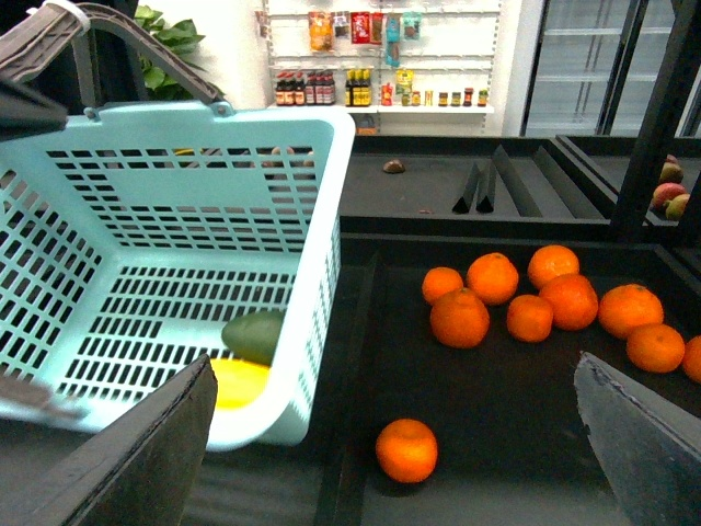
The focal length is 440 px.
**Quick one: depth of the spot at pixel (x=554, y=272), in inches? A rough figure will do.**
32

**Tell me the distance from the viewpoint to the lone orange. In inches, please. A rough figure will do. Write 'N/A' for anything that's not in the picture.**
20

**How far is the spot at pixel (x=496, y=327) from me, looking through this camera, in inches? A rough figure will do.**
30

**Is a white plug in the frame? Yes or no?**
no

